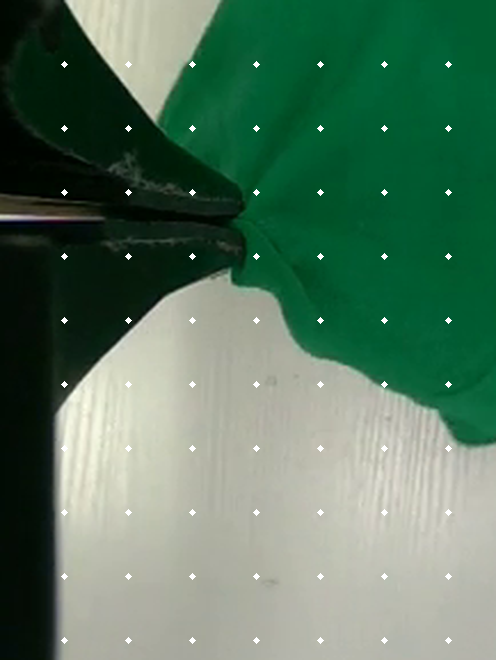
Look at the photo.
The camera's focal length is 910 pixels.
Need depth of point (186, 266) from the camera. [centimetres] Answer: 11.7
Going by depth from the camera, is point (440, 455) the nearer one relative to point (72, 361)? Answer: No.
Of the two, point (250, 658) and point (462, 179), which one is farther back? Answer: point (250, 658)
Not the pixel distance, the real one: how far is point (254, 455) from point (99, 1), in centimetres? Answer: 21.8
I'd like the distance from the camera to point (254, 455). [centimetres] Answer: 41.7
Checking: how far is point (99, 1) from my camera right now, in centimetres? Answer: 40.8
